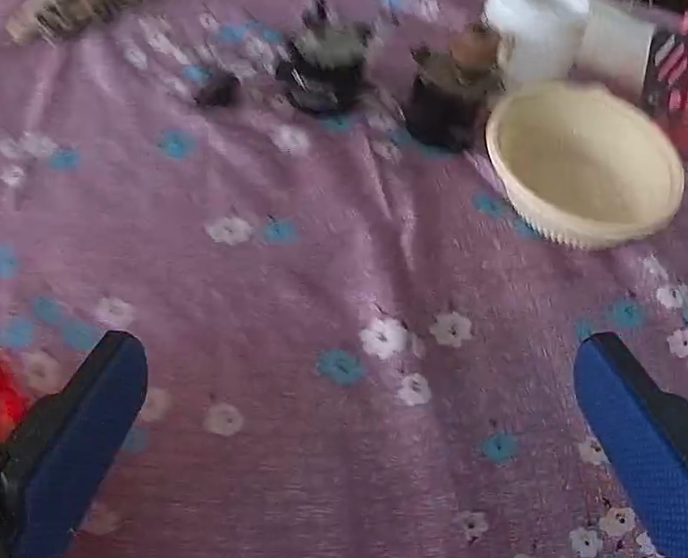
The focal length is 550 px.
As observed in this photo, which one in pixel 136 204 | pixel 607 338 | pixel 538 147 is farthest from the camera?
pixel 538 147

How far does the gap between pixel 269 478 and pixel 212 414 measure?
0.045 meters

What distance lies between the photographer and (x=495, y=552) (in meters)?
0.252

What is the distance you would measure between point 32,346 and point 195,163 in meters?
0.166

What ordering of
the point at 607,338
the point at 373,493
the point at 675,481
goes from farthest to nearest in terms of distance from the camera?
the point at 373,493
the point at 607,338
the point at 675,481

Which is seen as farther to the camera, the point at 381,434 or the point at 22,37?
the point at 22,37

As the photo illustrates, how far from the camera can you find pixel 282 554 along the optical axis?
24.4 cm

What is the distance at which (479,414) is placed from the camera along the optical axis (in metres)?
0.293

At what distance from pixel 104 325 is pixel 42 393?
0.180 ft

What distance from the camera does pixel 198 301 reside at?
0.309 metres

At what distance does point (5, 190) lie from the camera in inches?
12.77

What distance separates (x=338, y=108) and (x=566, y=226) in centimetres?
18.9

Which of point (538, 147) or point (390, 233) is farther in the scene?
point (538, 147)

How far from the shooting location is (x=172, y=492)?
9.91 inches

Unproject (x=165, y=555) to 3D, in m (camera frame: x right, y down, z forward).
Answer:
(-0.085, 0.138, 0.234)

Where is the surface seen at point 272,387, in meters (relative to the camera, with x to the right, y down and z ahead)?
(-0.038, 0.059, 0.289)

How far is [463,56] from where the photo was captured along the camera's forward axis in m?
0.349

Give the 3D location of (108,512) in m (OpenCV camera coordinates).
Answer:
(-0.116, 0.121, 0.240)

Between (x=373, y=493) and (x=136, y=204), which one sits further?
(x=136, y=204)

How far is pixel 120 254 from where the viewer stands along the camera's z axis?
1.040 feet

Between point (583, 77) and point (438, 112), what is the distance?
0.214 meters

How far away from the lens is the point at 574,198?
0.378 metres

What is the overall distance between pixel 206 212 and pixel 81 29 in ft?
0.829
